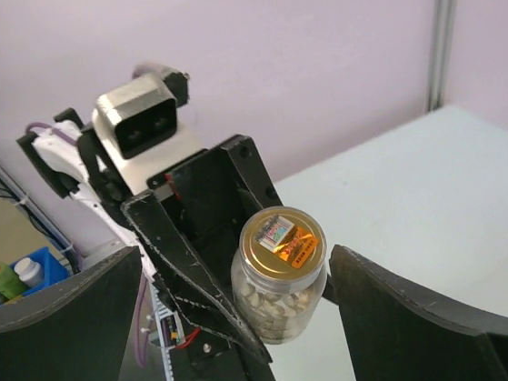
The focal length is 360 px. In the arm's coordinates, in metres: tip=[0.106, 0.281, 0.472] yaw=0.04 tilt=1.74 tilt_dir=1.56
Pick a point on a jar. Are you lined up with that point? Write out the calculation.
Jar: at (279, 266)
Where the gripper would land if it went straight down: (260, 311)
Offset right in the image ≈ 0.016 m
Offset up in the image ≈ 0.003 m
Image right, in the arm's axes = (cos(yaw), sin(yaw)) = (cos(0.04), sin(0.04)) = (0.999, 0.040)
Image up, in the arm's axes = (-sin(yaw), cos(yaw)) = (-0.040, 0.999)
Move = offset right · image right + offset up · image up = 0.016 · (0.999, 0.040) + 0.003 · (-0.040, 0.999) = (0.016, 0.004) m
New position = tip + move = (0.106, 0.281) + (0.016, 0.004) = (0.122, 0.285) m
Length of the move = √(0.016² + 0.004²) = 0.016 m
Lined up (within 0.02 m)? 0.016 < 0.02, so yes
